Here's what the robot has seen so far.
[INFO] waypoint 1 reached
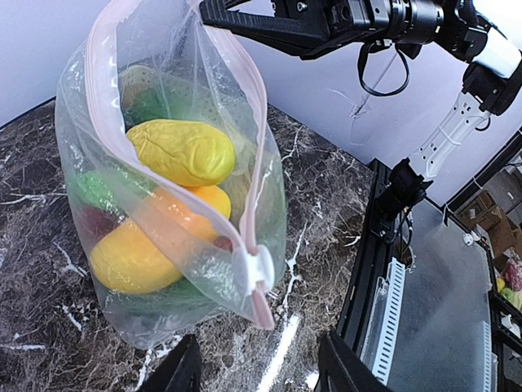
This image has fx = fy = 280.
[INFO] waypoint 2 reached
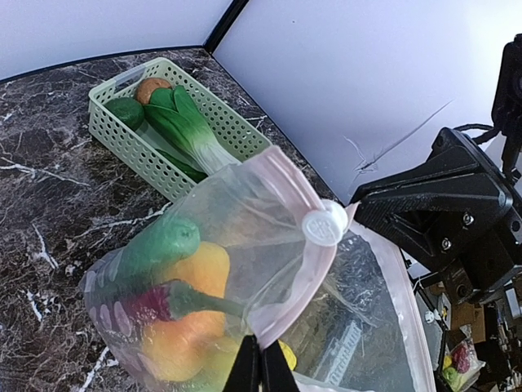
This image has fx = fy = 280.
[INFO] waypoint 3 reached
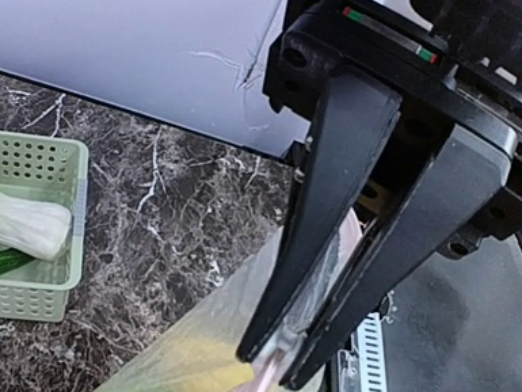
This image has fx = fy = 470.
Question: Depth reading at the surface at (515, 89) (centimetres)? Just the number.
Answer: 12.6

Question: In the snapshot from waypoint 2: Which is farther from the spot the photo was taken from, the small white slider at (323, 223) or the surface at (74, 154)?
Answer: surface at (74, 154)

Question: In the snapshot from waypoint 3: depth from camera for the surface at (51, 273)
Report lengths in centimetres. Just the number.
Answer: 46.9

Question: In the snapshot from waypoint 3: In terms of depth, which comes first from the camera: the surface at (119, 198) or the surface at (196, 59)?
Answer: surface at (119, 198)

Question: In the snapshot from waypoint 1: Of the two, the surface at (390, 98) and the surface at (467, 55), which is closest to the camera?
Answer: surface at (467, 55)

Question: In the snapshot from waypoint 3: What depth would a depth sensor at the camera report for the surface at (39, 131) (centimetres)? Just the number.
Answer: 62.4

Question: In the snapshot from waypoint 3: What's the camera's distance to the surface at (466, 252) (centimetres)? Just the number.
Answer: 15.9

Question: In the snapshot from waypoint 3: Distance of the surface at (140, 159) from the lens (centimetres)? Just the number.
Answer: 66.4

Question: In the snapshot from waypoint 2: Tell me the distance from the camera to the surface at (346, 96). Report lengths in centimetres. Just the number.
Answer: 67.5

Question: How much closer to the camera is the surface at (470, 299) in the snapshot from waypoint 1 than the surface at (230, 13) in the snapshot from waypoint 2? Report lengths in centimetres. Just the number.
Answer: 16.9

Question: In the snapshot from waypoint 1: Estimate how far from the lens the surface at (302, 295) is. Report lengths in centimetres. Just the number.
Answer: 41.0

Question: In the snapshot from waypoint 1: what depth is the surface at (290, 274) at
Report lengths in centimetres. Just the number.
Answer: 42.5

